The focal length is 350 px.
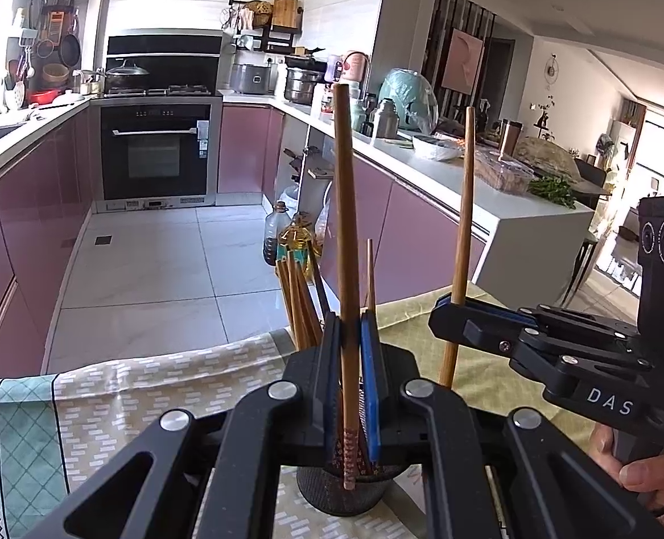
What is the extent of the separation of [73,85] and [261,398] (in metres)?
2.694

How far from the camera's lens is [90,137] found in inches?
66.44

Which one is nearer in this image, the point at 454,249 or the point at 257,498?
the point at 257,498

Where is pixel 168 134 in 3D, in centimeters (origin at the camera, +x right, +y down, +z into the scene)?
(-105.7, -83.3, 194.5)

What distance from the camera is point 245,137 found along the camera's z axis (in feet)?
7.159

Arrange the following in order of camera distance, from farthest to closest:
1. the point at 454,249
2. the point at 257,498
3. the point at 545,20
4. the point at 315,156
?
the point at 545,20 > the point at 315,156 > the point at 454,249 > the point at 257,498

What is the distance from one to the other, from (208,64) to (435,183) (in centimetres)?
211.5

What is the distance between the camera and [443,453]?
60mm

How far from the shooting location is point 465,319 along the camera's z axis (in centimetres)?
16.2

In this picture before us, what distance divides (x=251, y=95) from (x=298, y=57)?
524 mm

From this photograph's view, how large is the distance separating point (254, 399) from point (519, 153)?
7.643ft

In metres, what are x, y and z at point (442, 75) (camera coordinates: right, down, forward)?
(1.146, -1.992, 3.093)

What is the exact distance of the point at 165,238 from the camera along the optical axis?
1905 mm

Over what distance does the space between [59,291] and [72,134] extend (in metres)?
0.829

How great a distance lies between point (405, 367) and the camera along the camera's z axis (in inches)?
3.76

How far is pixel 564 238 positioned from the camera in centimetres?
91.4

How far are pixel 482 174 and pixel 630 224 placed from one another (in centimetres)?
410.1

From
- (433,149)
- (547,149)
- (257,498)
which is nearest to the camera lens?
(257,498)

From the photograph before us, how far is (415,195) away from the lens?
3.173 ft

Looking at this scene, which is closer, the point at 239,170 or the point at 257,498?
the point at 257,498

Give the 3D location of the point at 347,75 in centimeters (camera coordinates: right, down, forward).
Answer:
(7.3, -100.1, 161.6)

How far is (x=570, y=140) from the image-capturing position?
433.2 centimetres

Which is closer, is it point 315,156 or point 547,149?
point 315,156
